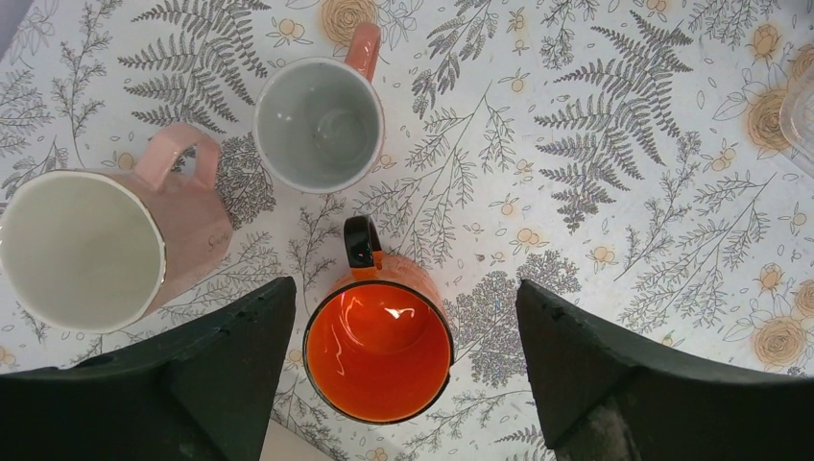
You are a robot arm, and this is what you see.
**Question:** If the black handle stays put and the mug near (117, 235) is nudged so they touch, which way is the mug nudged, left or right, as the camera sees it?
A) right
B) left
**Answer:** A) right

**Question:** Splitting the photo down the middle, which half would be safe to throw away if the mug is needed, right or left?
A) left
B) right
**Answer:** B) right

